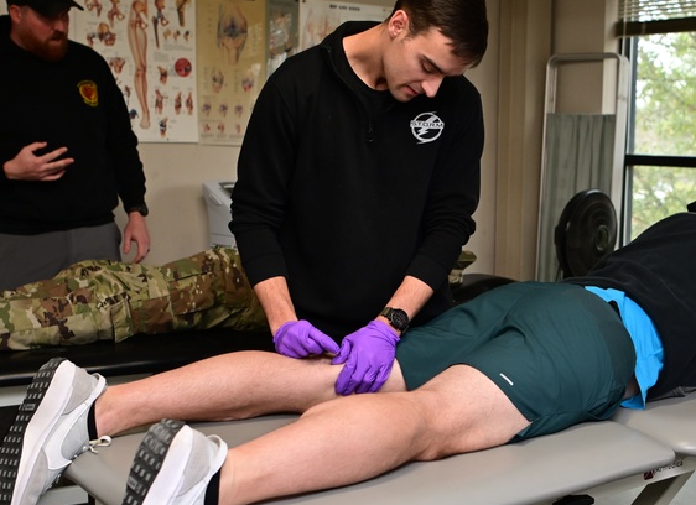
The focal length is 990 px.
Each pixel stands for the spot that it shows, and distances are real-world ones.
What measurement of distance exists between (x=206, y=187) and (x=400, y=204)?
1759mm

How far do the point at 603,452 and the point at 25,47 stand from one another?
6.80 ft

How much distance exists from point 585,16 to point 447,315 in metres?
2.90

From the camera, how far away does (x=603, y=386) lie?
1787 millimetres

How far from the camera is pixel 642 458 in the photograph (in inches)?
65.4

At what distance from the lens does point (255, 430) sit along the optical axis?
1731 millimetres

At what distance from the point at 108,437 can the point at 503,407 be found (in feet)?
2.16

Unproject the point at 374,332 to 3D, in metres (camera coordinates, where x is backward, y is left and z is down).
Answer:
(-1.79, -0.05, 0.14)

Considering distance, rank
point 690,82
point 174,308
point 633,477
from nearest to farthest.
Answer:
1. point 633,477
2. point 174,308
3. point 690,82

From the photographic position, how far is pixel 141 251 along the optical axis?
10.2 feet

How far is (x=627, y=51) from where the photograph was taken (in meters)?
4.49

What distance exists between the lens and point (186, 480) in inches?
49.9

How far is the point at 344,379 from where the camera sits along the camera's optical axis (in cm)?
176

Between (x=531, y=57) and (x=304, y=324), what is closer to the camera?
(x=304, y=324)

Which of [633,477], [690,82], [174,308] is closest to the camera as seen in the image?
[633,477]

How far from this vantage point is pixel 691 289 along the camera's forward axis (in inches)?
76.9

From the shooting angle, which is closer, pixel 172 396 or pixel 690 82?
pixel 172 396

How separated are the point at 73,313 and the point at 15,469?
905 millimetres

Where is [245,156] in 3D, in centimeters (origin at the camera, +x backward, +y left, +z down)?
(-192, 20, -19)

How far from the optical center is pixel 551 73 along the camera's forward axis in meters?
4.63

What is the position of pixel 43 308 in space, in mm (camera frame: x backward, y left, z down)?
(-2362, 723, 134)

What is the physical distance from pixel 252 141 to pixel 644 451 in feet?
3.00
